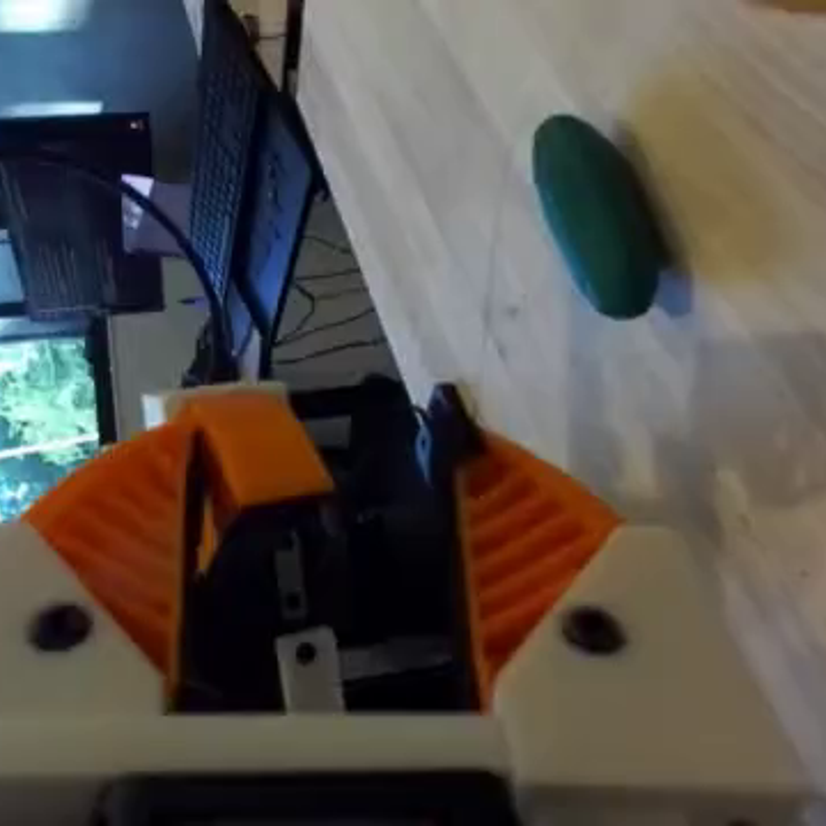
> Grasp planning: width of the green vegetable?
~3.6 centimetres
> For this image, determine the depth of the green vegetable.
~29.5 centimetres
